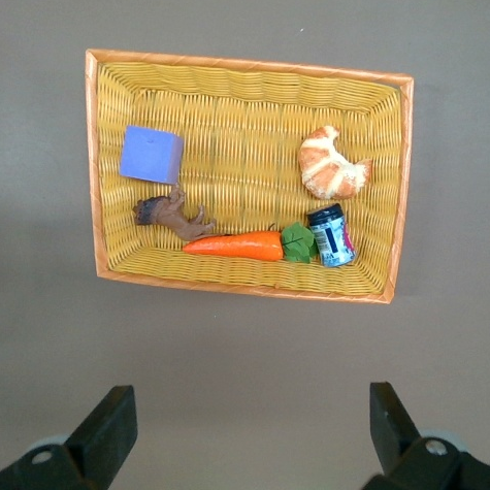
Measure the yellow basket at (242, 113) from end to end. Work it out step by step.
True span ≈ 39.1 cm
Edges: (90, 165), (407, 189)
Apparent span = √((407 − 90)² + (189 − 165)²) = 318 px
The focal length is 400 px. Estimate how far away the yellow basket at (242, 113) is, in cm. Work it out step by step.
Distance = focal length × true span / apparent span = 400 × 39.1 / 318 = 49.2 cm
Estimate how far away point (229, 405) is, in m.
0.613
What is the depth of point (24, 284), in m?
0.584
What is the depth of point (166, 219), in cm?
53.9
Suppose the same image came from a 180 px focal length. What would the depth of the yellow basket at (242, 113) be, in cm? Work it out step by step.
Distance = focal length × true span / apparent span = 180 × 39.1 / 318 = 22.1 cm
